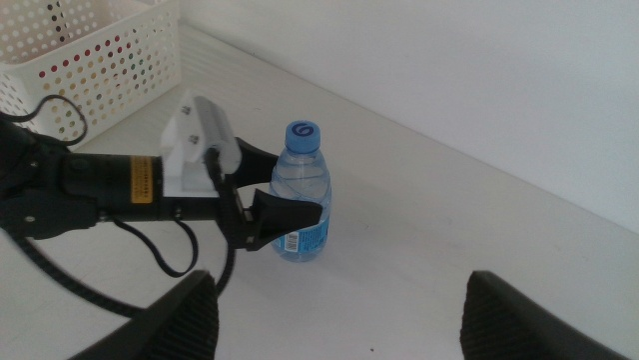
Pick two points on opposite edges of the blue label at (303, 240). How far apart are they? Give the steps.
True size ≈ 4.9 cm
Edge pixels: (284, 249), (327, 231)
Size in the image = √((327 − 284)² + (249 − 231)²) = 47 px
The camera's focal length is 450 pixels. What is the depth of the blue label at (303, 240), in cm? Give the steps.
Distance from the camera = focal length × true size ÷ size in the image = 450 × 4.9 ÷ 47 = 46.9 cm
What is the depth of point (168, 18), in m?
0.628
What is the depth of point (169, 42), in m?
0.655
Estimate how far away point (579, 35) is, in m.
0.488
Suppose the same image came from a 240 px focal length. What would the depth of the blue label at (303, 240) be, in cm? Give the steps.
Distance from the camera = focal length × true size ÷ size in the image = 240 × 4.9 ÷ 47 = 25.0 cm
